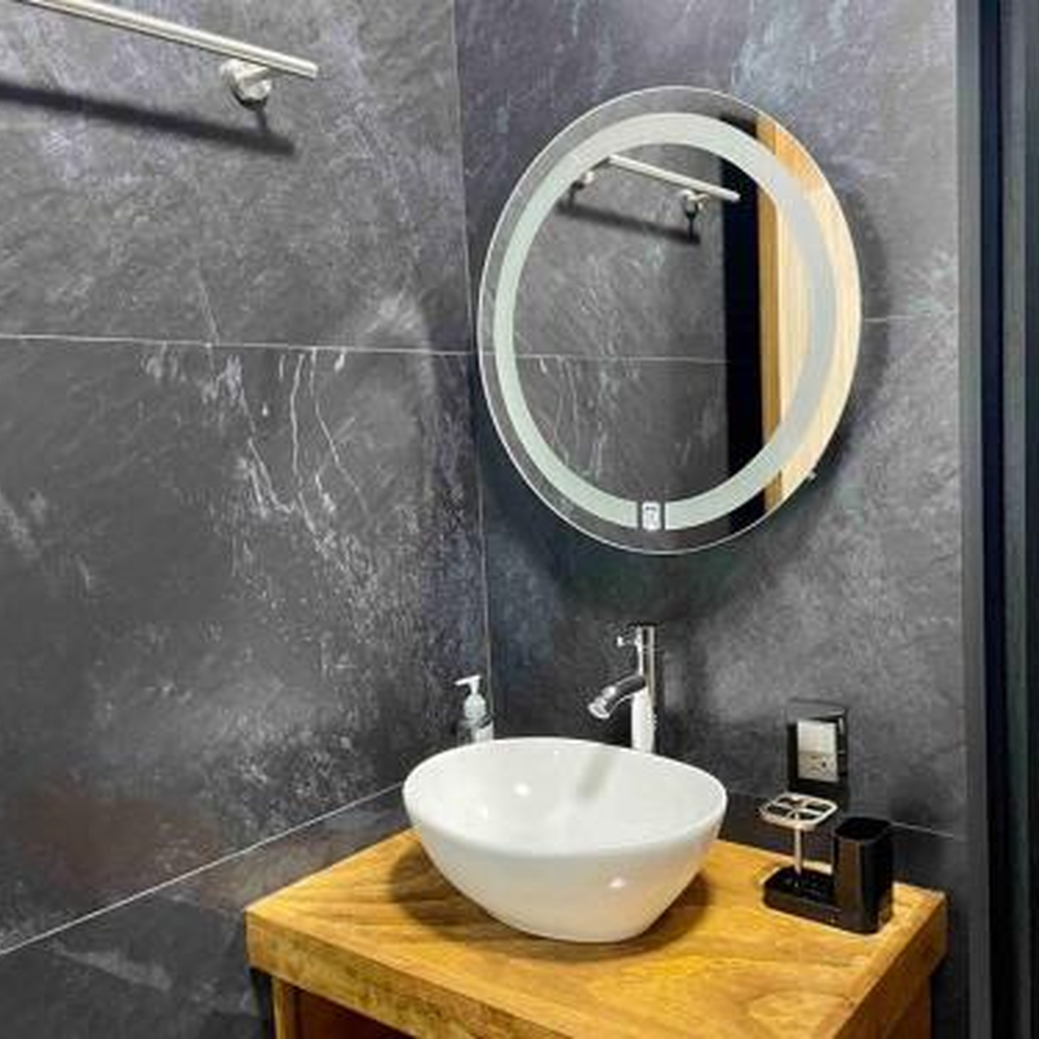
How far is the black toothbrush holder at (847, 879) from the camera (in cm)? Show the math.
Edge pixels: (827, 799), (827, 925)
Actual size ≈ 14.7 cm
Apparent size = 925 − 799 = 126 px
Focal length ≈ 1020 px
Distance = focal length × actual size / apparent size = 1020 × 14.7 / 126 = 119.0 cm
